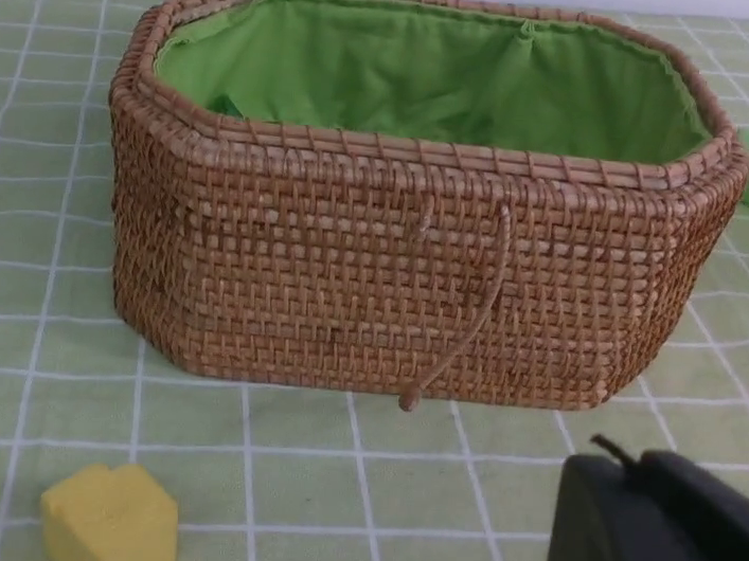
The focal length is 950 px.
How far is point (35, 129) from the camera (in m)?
0.586
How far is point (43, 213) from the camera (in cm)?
51.6
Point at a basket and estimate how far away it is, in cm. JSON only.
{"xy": [414, 291], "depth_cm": 39.4}
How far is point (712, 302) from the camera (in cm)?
51.0
